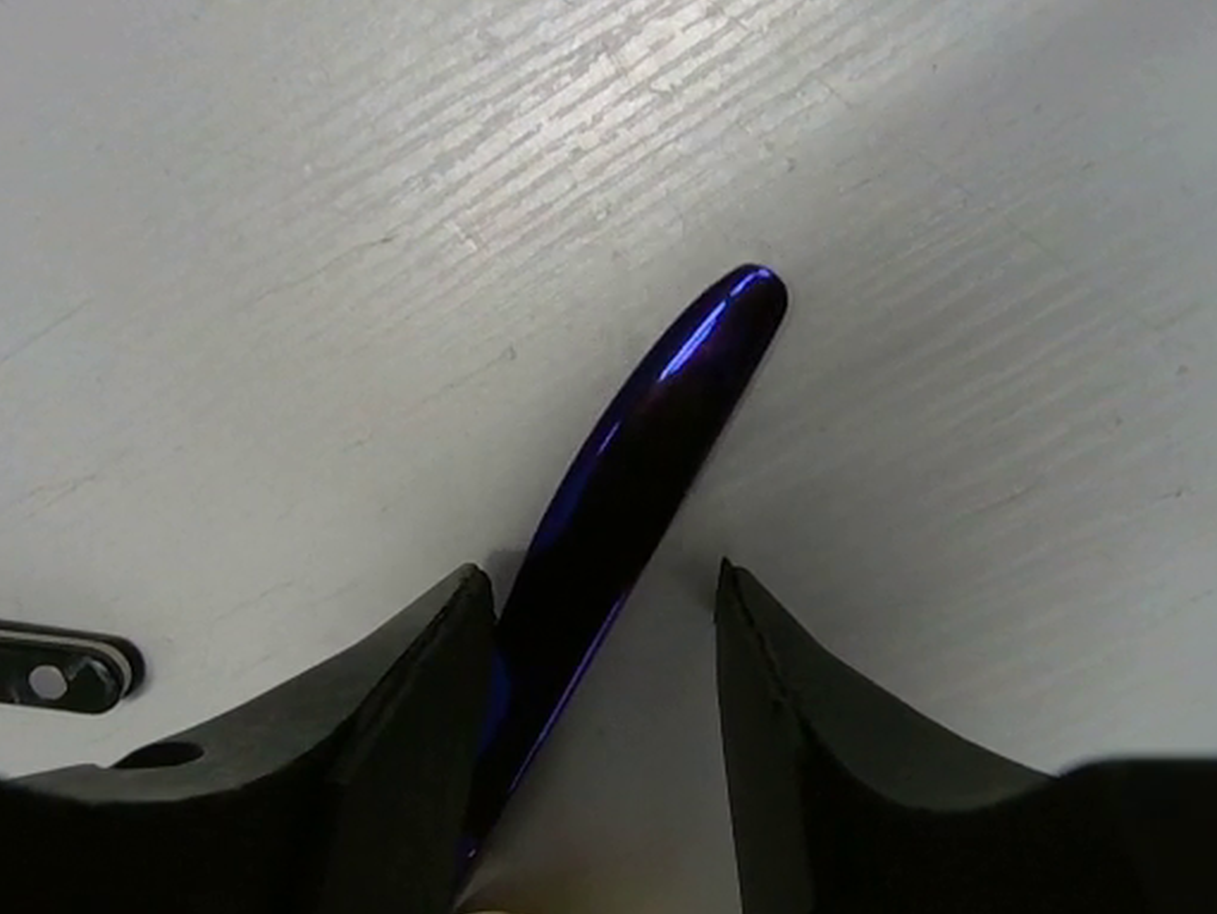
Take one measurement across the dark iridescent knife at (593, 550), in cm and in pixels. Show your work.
Real span ≈ 1.7 cm
Endpoints: (542, 521), (637, 575)
Span in pixels = √((637 − 542)² + (575 − 521)²) = 109 px
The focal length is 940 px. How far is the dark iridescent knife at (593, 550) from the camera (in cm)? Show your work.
Distance from the camera = focal length × real span ÷ span in pixels = 940 × 1.7 ÷ 109 = 14.7 cm
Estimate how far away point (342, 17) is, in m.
0.13
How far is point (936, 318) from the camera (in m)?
0.14
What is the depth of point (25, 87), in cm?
13.7
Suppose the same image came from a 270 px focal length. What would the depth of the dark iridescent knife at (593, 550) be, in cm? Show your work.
Distance from the camera = focal length × real span ÷ span in pixels = 270 × 1.7 ÷ 109 = 4.2 cm
